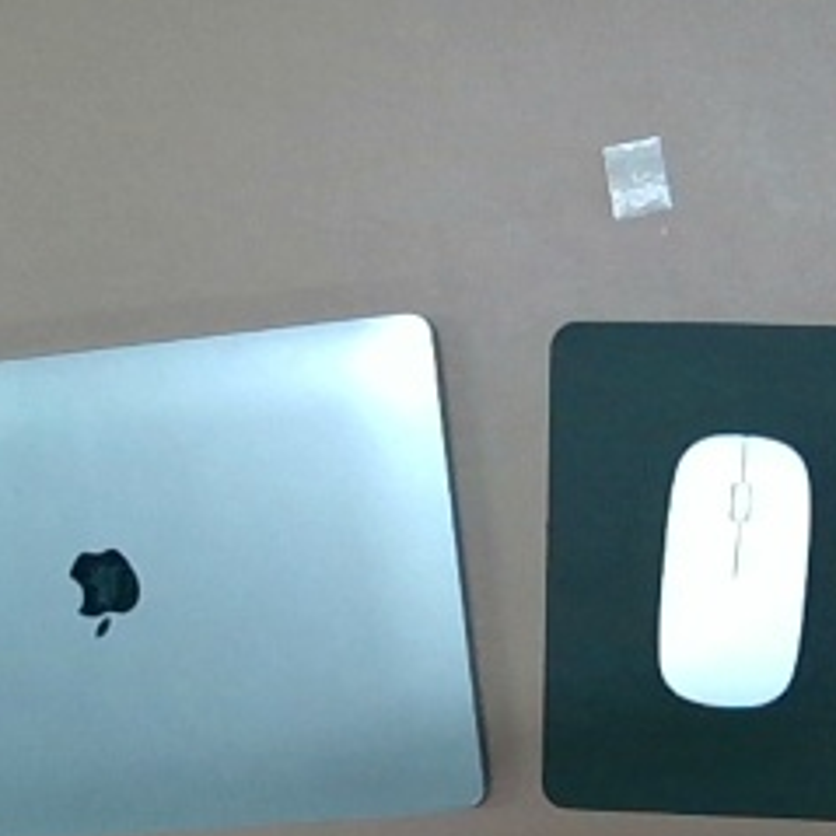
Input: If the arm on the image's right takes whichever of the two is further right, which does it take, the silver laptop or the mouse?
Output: the mouse
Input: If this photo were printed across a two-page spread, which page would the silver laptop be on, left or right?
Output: left
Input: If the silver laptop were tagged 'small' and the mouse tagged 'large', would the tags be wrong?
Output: yes
